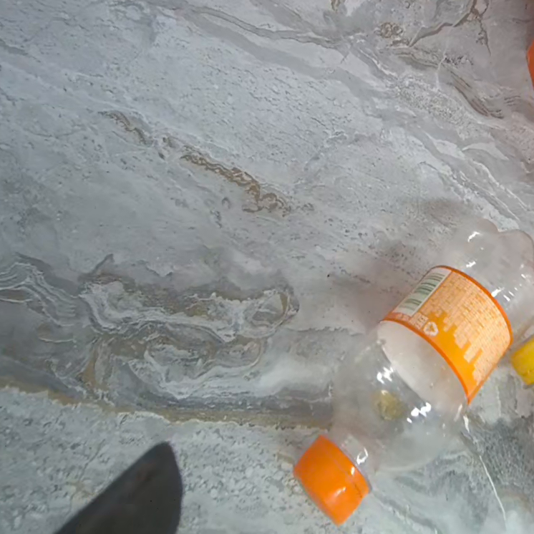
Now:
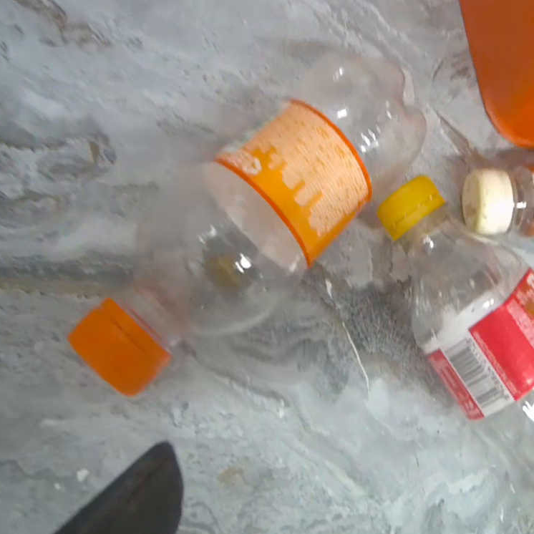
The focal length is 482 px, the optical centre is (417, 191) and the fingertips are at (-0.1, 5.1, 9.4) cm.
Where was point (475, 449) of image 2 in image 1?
out of view
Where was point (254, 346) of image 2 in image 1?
[410, 477]
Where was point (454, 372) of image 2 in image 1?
out of view
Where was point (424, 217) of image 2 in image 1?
out of view
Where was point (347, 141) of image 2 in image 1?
[497, 304]
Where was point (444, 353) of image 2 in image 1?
out of view
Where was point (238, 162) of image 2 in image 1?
[418, 324]
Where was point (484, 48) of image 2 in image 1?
out of view
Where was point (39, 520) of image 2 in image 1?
out of view
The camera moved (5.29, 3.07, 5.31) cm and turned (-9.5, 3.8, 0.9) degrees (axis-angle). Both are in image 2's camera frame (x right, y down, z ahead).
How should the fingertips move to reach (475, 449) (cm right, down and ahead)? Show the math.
In image 1: out of view, so can't triangulate
Depth: about 22.9 cm
Right of the camera: about 2.8 cm
Down from the camera: about 11.4 cm
From the fingertips = (right, down, depth) - fingertips = (2.8, 11.4, 22.9) - (-0.1, 5.1, 9.4) = (2.9, 6.3, 13.5) cm
If I closed now, would that point be between the fingertips? no
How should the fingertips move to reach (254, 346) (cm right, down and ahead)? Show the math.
In image 1: (410, 477)
Lens distortion: small
Corrected for the turn = (410, 477) rotated by (9.5, -3.8, -0.9) degrees = (383, 379)
Parallax in x = 383 - 254 = 129 px
Pixels from centre = 383 - 417 = -34 px
Depth = (focal length * move right - pixels from centre * move ahead) / parallax = (482 * 5.29 - (-34) * 5.31) / 129 = (2549.78 - (-180.54)) / 129 = 2730.32 / 129 = 21.2 cm
Right of the camera: about -7.1 cm
Down from the camera: about 6.4 cm
From the fingertips = (right, down, depth) - fingertips = (-7.1, 6.4, 21.2) - (-0.1, 5.1, 9.4) = (-7.0, 1.3, 11.8) cm
If I closed now, would that point be between the fingertips? no
